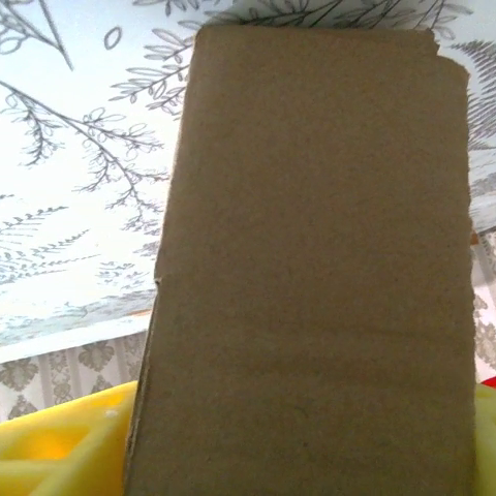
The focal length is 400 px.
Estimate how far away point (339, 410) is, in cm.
6.4
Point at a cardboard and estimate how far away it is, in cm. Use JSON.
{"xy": [309, 364], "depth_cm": 6.5}
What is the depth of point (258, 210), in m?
0.069
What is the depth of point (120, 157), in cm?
11.8
